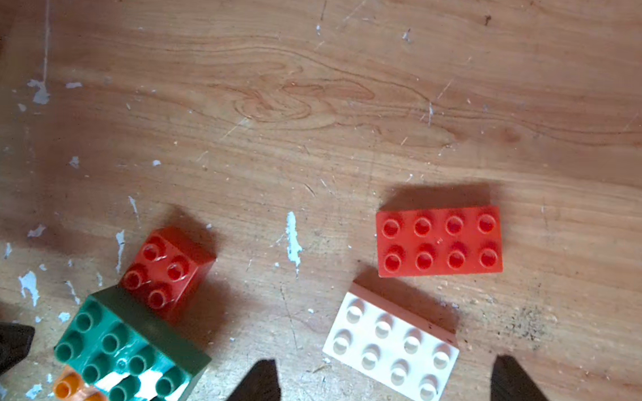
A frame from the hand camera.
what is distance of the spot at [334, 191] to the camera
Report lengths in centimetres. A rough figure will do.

22 cm, roughly.

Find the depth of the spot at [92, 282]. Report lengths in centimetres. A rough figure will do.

Close to 26 cm.

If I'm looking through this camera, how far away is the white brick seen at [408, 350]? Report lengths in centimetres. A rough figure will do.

Estimated at 20 cm.

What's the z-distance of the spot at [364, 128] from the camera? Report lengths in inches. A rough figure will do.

About 8 in.

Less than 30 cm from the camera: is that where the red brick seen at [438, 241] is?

yes

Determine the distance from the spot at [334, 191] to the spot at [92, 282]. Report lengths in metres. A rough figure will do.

That's roughly 0.15 m.

